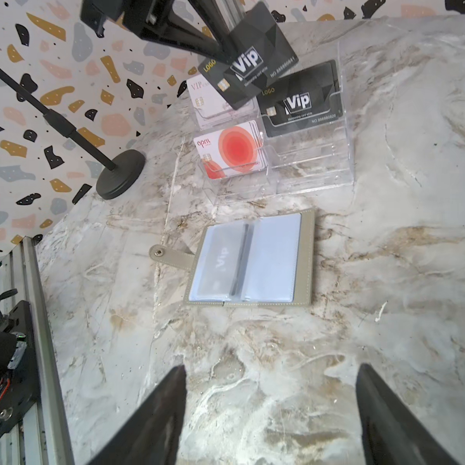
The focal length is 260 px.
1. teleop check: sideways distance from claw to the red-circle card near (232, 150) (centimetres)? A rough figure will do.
5 cm to the left to line up with the red-circle card near (232, 150).
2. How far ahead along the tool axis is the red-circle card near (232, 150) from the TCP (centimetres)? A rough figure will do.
Roughly 28 cm.
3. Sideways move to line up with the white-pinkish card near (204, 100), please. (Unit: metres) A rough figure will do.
It comes to 0.09 m to the left.
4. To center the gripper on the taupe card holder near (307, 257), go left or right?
Right.
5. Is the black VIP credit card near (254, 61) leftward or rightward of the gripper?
It's left for the black VIP credit card near (254, 61).
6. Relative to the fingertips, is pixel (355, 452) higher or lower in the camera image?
Pixel (355, 452) is lower in the camera image.
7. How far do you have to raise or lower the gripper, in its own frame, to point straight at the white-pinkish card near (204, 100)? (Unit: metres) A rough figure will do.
The up/down offset of the white-pinkish card near (204, 100) from the tool axis, in the tool frame, is 0.08 m up.
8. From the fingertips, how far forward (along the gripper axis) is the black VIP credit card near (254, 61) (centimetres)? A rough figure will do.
21 cm or so.
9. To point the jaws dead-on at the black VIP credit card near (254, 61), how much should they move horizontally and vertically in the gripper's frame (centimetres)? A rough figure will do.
In the tool frame, pointing the fingers straight at the black VIP credit card near (254, 61) calls for a shift of 2 cm to the left and 11 cm up.
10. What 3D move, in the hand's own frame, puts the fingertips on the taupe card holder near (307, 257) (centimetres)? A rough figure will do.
The hand-frame displacement from the fingertips to the taupe card holder near (307, 257) is 4 cm to the right, 5 cm down and 16 cm forward.
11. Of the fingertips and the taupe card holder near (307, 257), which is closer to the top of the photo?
The taupe card holder near (307, 257) is nearer the top of the photo than the fingertips.
